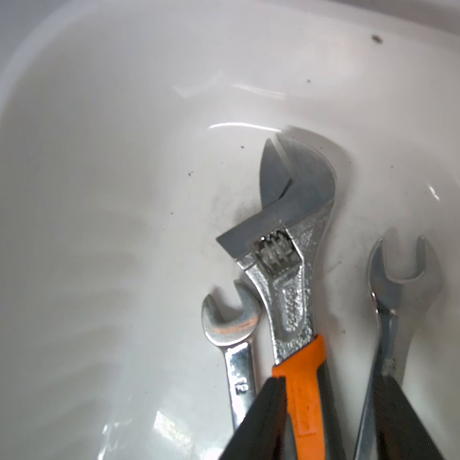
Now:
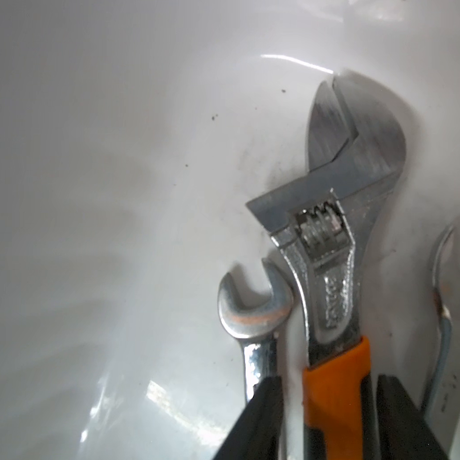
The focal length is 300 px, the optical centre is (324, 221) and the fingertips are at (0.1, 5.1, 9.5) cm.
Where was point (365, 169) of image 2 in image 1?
[305, 202]
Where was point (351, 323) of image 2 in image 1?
[306, 323]
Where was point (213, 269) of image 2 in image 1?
[197, 293]
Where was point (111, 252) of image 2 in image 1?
[116, 289]
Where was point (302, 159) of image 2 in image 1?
[259, 198]
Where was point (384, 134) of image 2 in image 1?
[320, 172]
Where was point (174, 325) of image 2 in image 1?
[169, 342]
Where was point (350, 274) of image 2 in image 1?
[301, 284]
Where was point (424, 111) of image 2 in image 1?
[352, 149]
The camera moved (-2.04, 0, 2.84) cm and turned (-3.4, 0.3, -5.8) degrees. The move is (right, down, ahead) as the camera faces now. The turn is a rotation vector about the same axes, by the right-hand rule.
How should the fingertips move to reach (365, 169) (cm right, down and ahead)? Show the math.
In image 1: (305, 202)
Lens distortion: small
Without the rotation = (305, 202) rotated by (3.4, -0.3, 5.8) degrees = (306, 182)
Disparity in x = 306 - 365 = -59 px
Pixels from centre = 306 - 324 = -18 px
Depth = (focal length * move right - pixels from centre * move ahead) / disparity = (300 * (-2.04) - (-18) * 2.84) / (-59) = (-612 - (-51.12)) / (-59) = -560.88 / (-59) = 9.5 cm
Right of the camera = (x - centre x) * depth / focal length = (365 - 324) * 9.5 / 300 = 1.3 cm
Down from the camera = (y - centre y) * depth / focal length = (169 - 221) * 9.5 / 300 = -1.6 cm
Offset = (right, down, depth) - fingertips = (1.3, -1.6, 9.5) - (0.1, 5.1, 9.5) = (1.2, -6.7, 0.0) cm
Is that point where the fingertips would close? no
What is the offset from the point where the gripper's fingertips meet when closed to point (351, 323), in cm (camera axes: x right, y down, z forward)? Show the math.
In image 1: (306, 323)
Lens distortion: small
Without the rotation = (306, 323) rotated by (3.4, -0.3, 5.8) degrees = (296, 301)
Disparity in x = 296 - 351 = -55 px
Pixels from centre = 296 - 324 = -28 px
Depth = (focal length * move right - pixels from centre * move ahead) / disparity = (300 * (-2.04) - (-28) * 2.84) / (-55) = (-612 - (-79.52)) / (-55) = -532.48 / (-55) = 9.7 cm
Right of the camera ~ 0.9 cm
Down from the camera ~ 3.1 cm
Offset = (right, down, depth) - fingertips = (0.9, 3.1, 9.7) - (0.1, 5.1, 9.5) = (0.8, -2.0, 0.2) cm
Is that point where the fingertips would close? maybe
